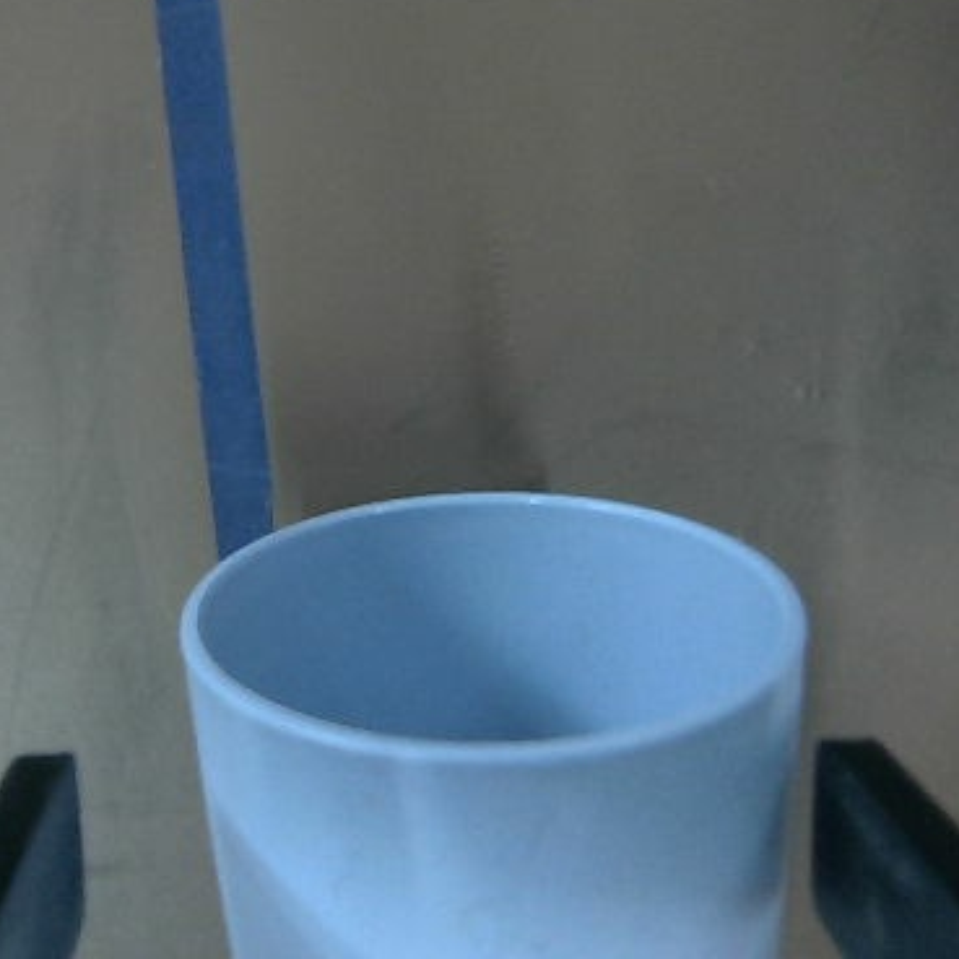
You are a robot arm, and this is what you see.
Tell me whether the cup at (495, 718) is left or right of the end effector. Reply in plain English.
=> Relative to the end effector, the cup at (495, 718) falls on the right.
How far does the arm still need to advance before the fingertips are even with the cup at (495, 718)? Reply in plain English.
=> To be level with the cup at (495, 718), the gripper must still advance 23 millimetres.
